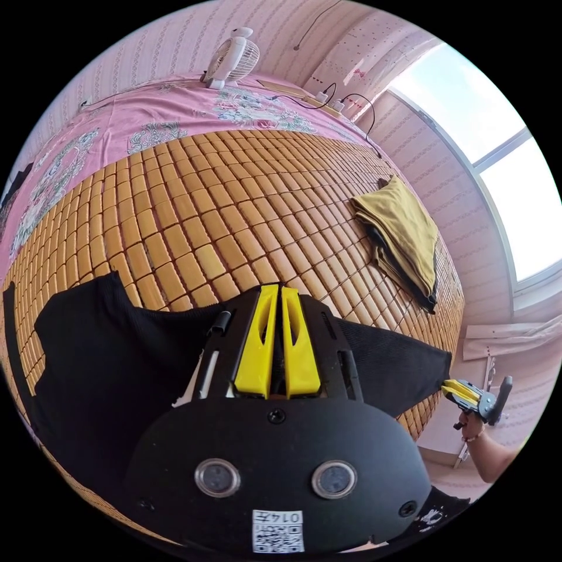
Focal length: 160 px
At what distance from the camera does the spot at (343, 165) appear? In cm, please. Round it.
34 cm
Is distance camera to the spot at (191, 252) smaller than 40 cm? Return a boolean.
True
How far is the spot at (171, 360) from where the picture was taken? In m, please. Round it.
0.13 m
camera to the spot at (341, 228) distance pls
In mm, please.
260 mm
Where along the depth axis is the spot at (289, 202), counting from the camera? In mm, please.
233 mm
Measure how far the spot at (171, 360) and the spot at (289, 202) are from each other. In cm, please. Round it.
25 cm
